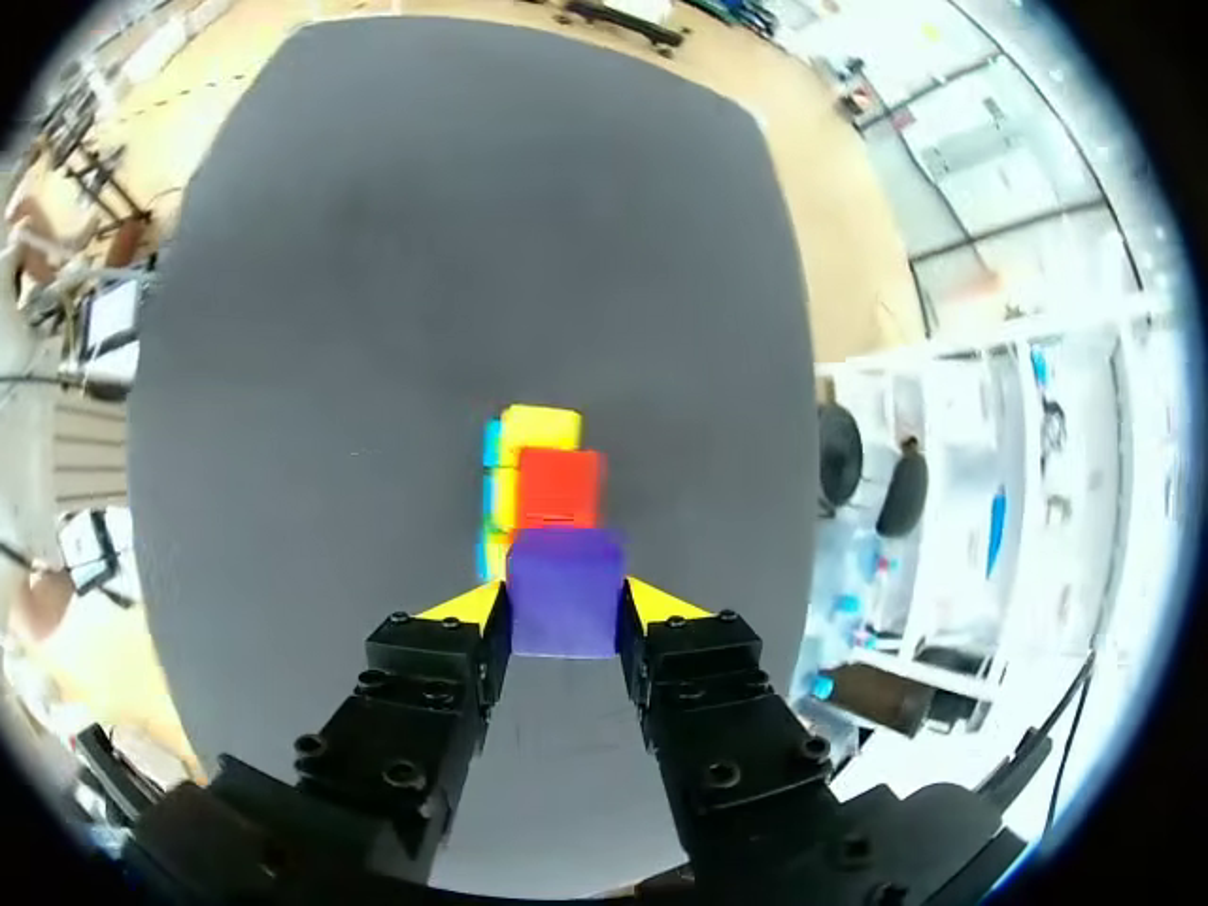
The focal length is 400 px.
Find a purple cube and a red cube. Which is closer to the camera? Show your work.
Purple cube: at (563, 570), depth ≈ 9.0 cm
Red cube: at (559, 482), depth ≈ 16.4 cm
Depths: 9.0 < 16.4
Answer: purple cube
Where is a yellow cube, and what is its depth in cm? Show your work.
Location: (531, 425)
Endpoints: (501, 436), (580, 436)
Apparent size = 580 − 501 = 79 px
Physical size ≈ 3.9 cm
Depth = focal length × physical size ÷ apparent size = 400 × 3.9 ÷ 79 = 19.7 cm
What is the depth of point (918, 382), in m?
1.090
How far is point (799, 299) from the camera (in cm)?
38.6
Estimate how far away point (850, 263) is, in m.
1.640
